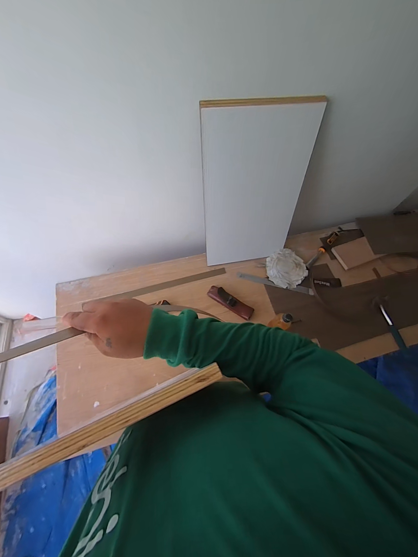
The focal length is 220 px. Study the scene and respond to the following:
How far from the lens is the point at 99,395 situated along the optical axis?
742mm

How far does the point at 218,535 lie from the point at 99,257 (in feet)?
4.094

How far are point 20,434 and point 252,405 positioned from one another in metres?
1.589

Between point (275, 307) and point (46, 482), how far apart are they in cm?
148.0

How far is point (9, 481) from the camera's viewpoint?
0.742 feet

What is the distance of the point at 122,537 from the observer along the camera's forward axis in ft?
0.606

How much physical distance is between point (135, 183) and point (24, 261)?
0.710 meters

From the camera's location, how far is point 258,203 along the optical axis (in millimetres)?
860

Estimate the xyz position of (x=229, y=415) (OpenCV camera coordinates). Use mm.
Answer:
(25, 166, 258)

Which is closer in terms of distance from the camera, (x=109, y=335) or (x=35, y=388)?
(x=109, y=335)

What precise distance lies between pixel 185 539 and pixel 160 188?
42.76 inches

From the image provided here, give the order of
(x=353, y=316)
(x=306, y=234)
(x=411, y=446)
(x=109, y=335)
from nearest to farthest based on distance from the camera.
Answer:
(x=411, y=446), (x=109, y=335), (x=353, y=316), (x=306, y=234)

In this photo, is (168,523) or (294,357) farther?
(294,357)

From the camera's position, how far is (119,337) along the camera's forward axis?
28.8 cm

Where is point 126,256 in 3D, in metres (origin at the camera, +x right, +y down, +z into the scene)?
(-0.426, -0.113, 1.175)

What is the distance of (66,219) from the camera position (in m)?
1.105

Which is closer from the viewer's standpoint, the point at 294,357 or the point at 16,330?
the point at 294,357

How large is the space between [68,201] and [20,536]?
5.240 feet

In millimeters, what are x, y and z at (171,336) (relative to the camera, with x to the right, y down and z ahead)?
(-51, 81, 307)

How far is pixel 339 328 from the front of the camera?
90.6cm

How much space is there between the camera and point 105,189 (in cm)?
104.5

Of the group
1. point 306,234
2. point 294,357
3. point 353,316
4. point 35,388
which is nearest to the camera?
point 294,357

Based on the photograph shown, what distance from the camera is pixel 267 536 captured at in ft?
0.464
